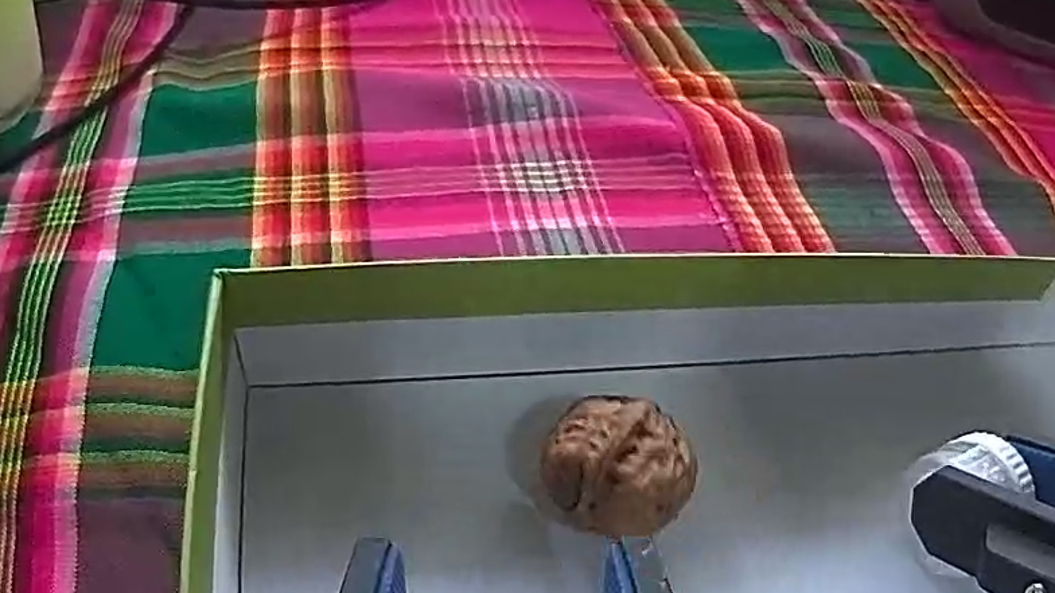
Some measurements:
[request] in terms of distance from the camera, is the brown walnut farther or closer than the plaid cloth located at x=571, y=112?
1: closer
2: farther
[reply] 1
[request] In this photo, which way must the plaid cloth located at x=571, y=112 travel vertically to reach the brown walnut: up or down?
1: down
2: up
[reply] 1
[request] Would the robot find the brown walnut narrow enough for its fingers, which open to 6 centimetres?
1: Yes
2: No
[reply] 1
